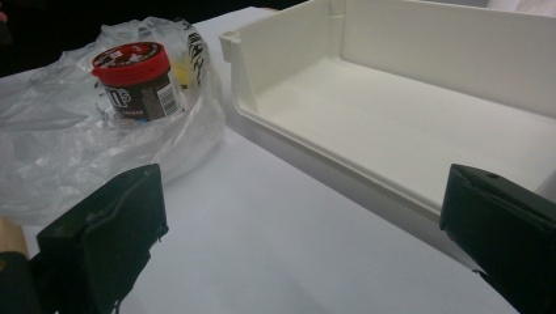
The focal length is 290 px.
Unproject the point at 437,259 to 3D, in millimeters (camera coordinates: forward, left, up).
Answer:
(173, -98, -63)

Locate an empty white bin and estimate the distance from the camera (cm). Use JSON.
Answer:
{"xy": [420, 118], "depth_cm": 28.2}

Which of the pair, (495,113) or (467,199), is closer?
(467,199)

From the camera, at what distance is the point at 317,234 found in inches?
7.55

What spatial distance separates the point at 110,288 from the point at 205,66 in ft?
0.864

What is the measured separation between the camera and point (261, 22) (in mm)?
291

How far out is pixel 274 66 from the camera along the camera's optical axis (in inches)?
12.87

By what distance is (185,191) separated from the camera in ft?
0.744

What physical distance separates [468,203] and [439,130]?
21.9 cm

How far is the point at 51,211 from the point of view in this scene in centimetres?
18.5

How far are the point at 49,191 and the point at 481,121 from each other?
36.8 centimetres

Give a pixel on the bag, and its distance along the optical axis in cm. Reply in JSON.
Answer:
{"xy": [84, 138], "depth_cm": 23.3}

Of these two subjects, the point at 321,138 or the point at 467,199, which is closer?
the point at 467,199

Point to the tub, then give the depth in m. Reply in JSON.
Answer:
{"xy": [138, 81], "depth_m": 0.248}

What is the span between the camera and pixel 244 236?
194mm

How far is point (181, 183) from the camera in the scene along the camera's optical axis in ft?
0.764

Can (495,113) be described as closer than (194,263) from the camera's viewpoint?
No

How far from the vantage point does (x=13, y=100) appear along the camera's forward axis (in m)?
0.282

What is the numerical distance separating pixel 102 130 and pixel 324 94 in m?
0.225

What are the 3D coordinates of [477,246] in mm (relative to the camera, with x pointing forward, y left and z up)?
(74, -53, -24)
